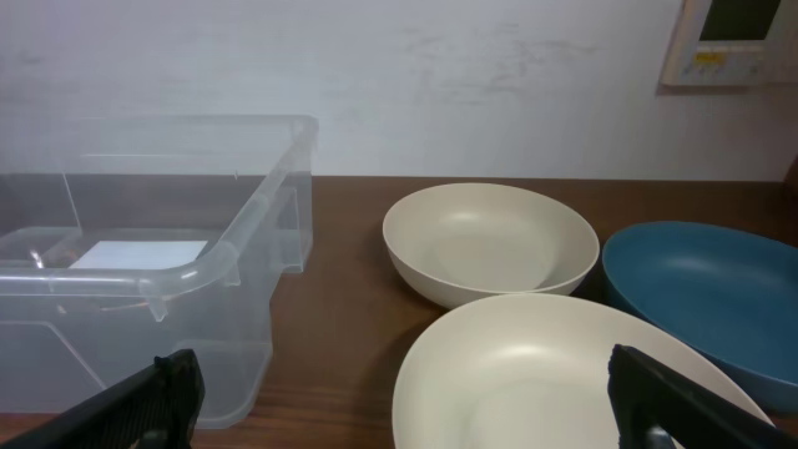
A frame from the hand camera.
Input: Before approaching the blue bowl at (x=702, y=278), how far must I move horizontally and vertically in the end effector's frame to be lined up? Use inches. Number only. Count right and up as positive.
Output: (12, -5)
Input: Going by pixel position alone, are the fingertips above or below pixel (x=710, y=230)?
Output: below
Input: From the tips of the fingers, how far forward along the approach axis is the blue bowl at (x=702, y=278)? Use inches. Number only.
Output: 10
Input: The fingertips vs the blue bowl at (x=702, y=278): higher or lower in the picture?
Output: lower
